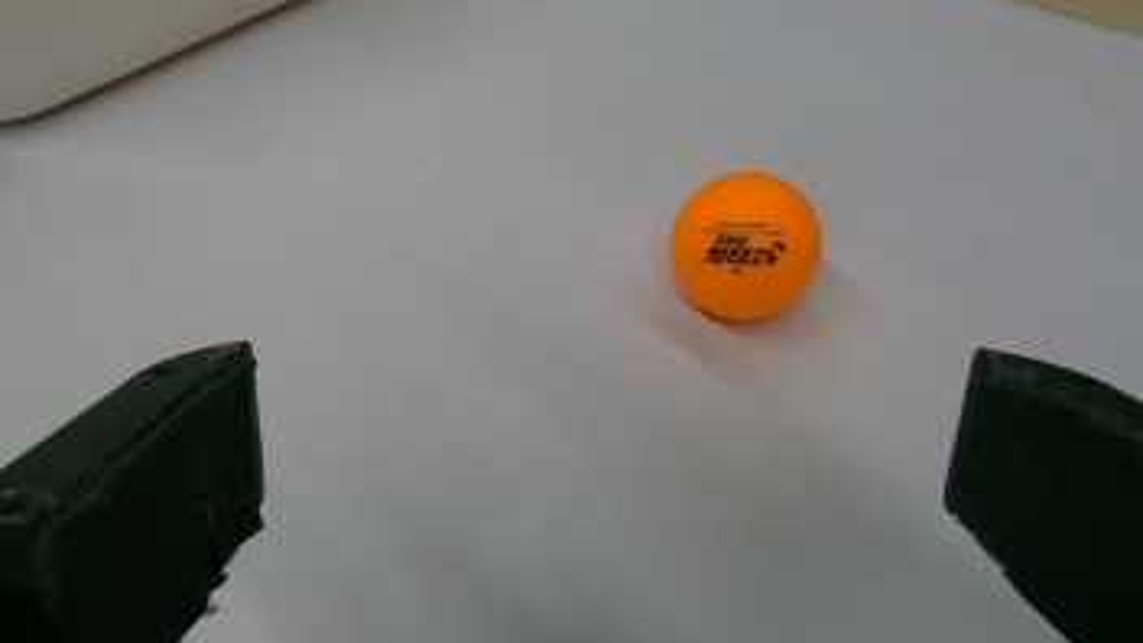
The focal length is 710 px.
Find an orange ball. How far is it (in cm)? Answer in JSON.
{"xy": [745, 238], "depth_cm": 17.7}
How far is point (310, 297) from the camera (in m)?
0.215
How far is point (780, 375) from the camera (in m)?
0.188
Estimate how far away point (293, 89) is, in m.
0.290
